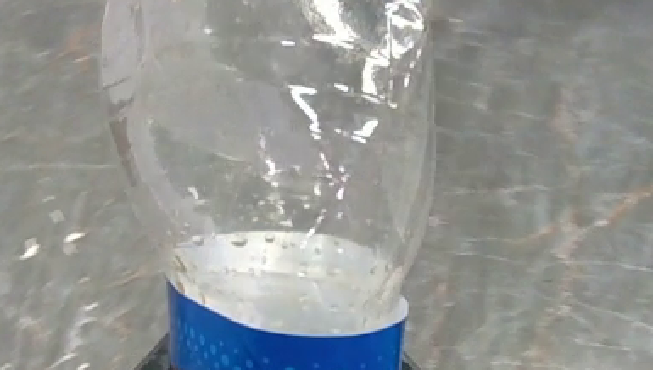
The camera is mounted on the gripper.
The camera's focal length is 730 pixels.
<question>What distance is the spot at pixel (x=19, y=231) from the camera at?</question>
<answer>39.1cm.</answer>
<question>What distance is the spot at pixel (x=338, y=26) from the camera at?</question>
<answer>8.5cm.</answer>
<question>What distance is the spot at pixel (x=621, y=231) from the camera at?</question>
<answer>34.2cm.</answer>
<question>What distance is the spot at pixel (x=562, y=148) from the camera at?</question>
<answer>36.6cm.</answer>
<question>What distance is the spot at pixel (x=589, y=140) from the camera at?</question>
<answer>36.6cm.</answer>
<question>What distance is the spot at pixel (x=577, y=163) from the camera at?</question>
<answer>36.1cm.</answer>
